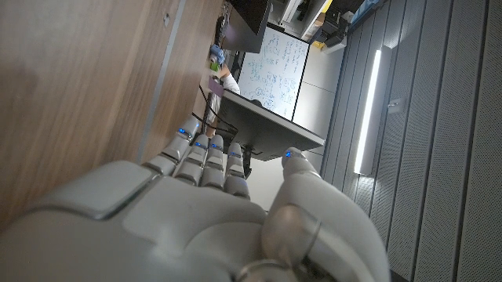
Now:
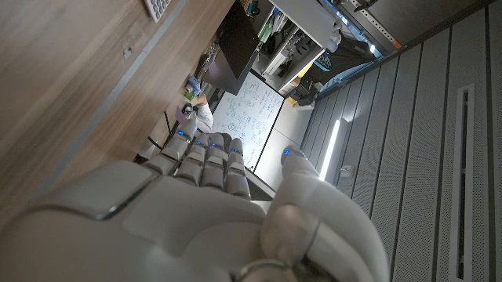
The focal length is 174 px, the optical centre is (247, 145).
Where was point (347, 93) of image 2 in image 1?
[387, 13]
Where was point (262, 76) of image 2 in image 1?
[280, 26]
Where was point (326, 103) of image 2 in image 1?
[361, 33]
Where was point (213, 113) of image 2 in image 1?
[238, 81]
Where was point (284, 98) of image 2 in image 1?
[309, 44]
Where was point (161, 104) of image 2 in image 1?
[196, 78]
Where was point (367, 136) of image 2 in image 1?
[420, 58]
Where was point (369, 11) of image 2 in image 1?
out of view
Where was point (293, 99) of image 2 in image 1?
[320, 41]
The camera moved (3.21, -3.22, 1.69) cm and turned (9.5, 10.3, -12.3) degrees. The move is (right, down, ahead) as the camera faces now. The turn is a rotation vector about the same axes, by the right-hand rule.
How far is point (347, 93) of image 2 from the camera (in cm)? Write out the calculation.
Same point in image 1: (387, 13)
Lens distortion: small, but non-square pixels can throw off triangulation
Estimated depth ≈ 228.6 cm
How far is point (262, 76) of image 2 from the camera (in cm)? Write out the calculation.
Same point in image 1: (280, 26)
Lens distortion: small, but non-square pixels can throw off triangulation
Estimated depth ≈ 223.5 cm
